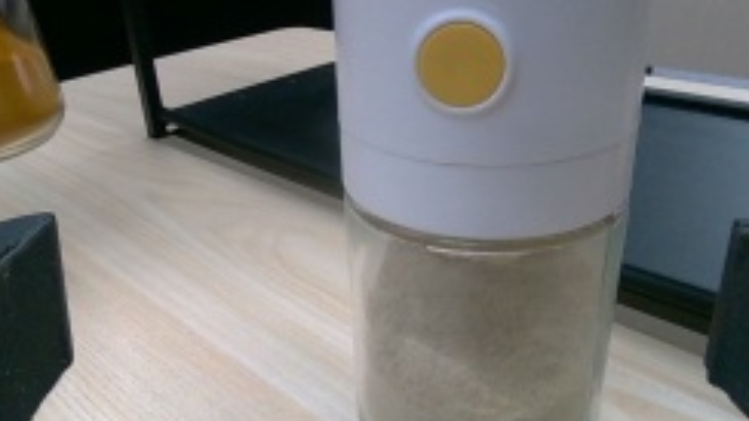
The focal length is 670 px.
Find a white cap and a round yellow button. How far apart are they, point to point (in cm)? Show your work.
White cap: at (492, 13), depth ~ 11.7 cm
Round yellow button: at (458, 53), depth ~ 12.1 cm
Offset in the image plane ~ 0.8 cm
Depth offset = 12.1 - 11.7 = 0.4 cm
Distance = sqrt(offset in the image plane**2 + depth offset**2) = sqrt(0.8**2 + 0.4**2) = 0.9 cm
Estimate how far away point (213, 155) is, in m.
0.406
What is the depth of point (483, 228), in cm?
13.6
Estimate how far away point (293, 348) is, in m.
0.235
